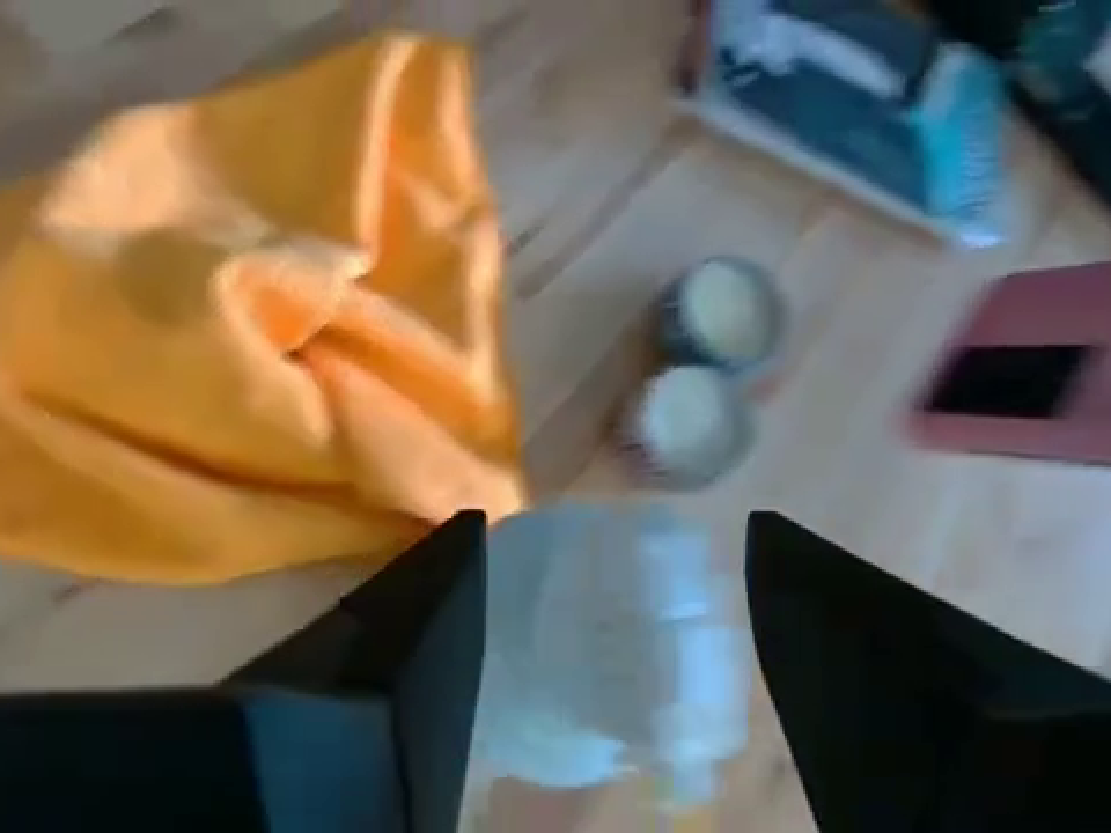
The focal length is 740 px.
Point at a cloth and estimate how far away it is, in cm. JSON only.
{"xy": [170, 389], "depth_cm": 25.0}
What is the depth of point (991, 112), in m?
0.516
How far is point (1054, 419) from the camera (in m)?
0.194
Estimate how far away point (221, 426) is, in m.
0.259
